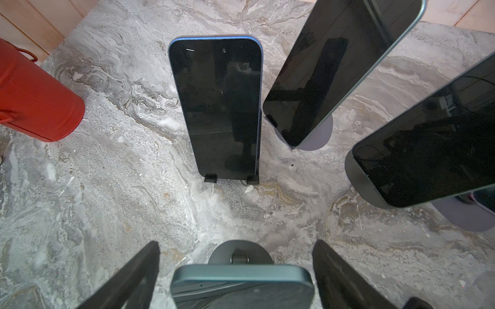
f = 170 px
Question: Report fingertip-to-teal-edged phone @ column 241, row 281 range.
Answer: 1.6 centimetres

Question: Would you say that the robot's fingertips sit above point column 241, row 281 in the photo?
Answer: yes

